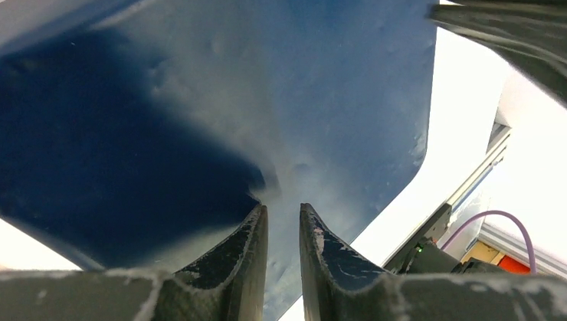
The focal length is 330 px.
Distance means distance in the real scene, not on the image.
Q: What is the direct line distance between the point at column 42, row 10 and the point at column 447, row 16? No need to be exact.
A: 0.12m
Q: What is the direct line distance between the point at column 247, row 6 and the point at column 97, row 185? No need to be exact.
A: 0.07m
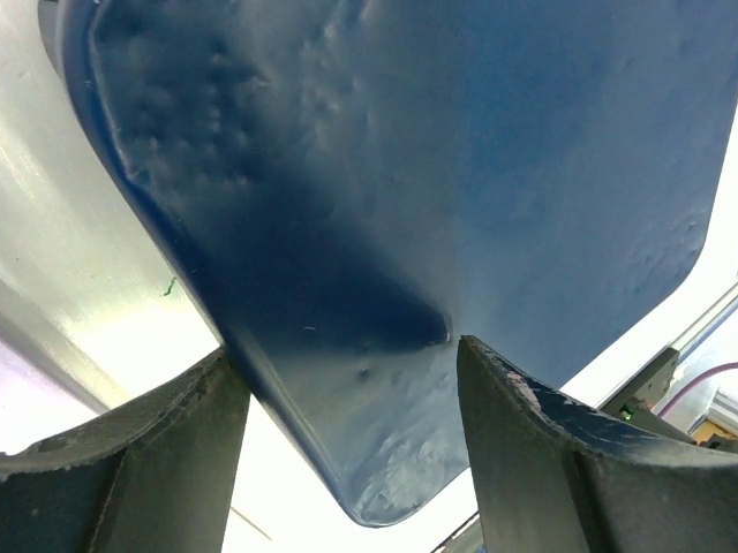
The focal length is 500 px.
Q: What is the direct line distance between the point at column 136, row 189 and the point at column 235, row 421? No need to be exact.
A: 0.06m
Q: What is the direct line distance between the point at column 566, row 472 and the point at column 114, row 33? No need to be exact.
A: 0.09m
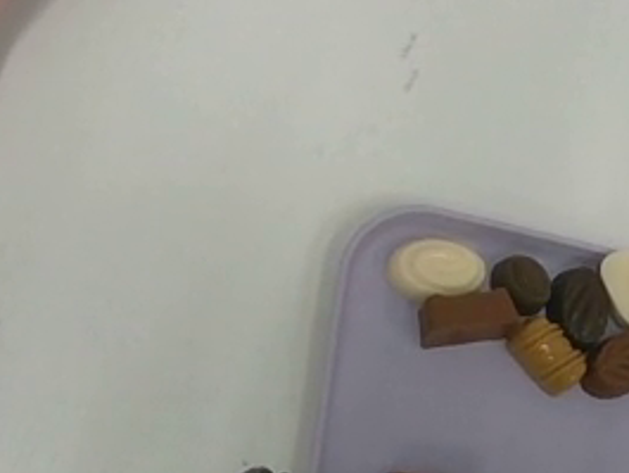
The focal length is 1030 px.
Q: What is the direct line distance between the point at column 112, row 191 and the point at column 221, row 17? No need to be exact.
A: 0.08m
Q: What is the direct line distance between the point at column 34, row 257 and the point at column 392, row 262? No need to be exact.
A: 0.12m
